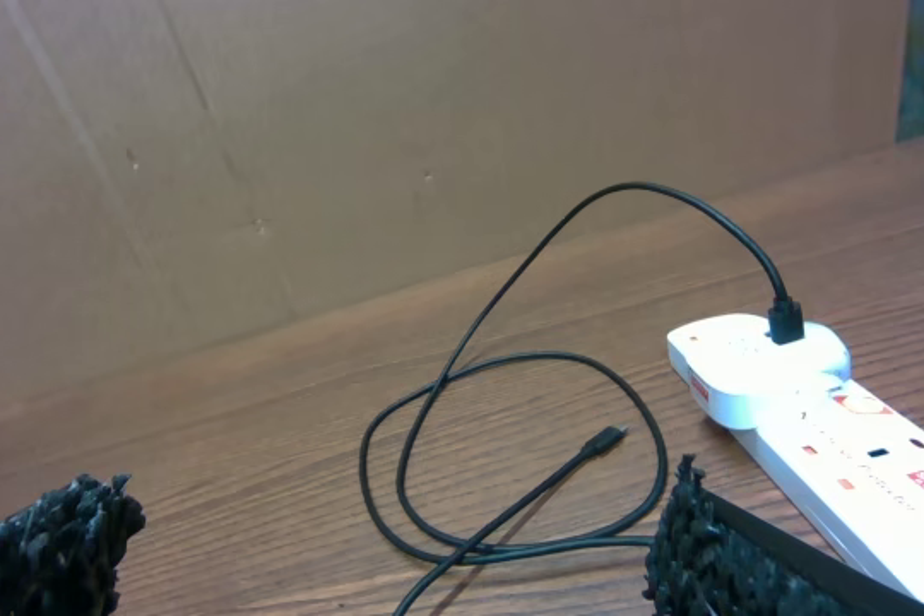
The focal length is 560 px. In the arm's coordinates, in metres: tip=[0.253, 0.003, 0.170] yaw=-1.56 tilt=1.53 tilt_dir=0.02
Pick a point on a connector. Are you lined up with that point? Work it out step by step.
Connector: pixel (786, 313)
Where the gripper would land if it went straight down: below the image
Gap right in the image ≈ 0.169 m
Gap up in the image ≈ 0.176 m
Image right, in the arm's axes = (cos(yaw), sin(yaw)) = (cos(-1.56), sin(-1.56)) = (0.011, -1.000)
Image up, in the arm's axes = (-sin(yaw), cos(yaw)) = (1.000, 0.011)
Move = gap right × image right + gap up × image up = 0.169 × (0.011, -1.000) + 0.176 × (1.000, 0.011) = (0.178, -0.167) m
New position = tip + move = (0.253, 0.003) + (0.178, -0.167) = (0.431, -0.164) m
Distance to move = √(0.178² + (-0.167)²) = 0.244 m
Lined up (within 0.02 m)? 0.244 ≥ 0.02, so no
